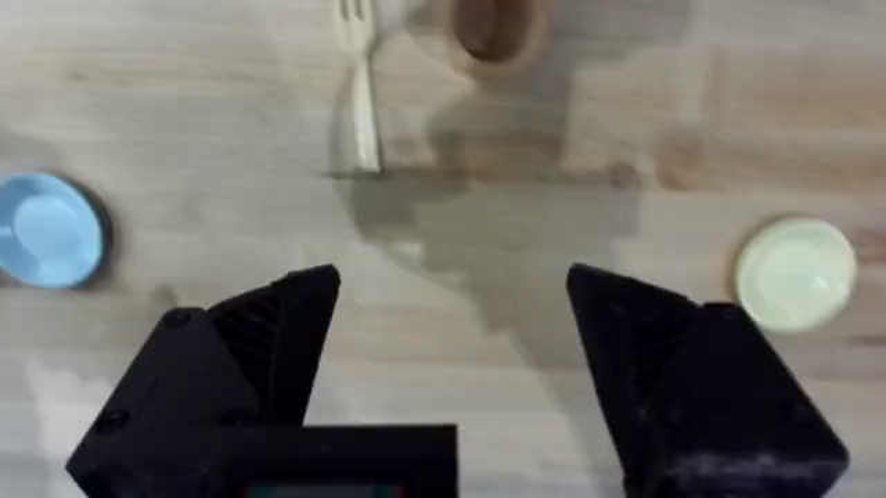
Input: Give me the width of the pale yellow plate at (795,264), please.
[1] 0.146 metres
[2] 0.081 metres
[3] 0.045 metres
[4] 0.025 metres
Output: [2] 0.081 metres
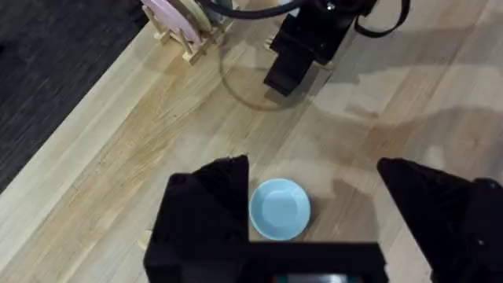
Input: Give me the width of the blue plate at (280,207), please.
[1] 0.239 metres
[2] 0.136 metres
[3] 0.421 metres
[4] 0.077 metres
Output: [4] 0.077 metres
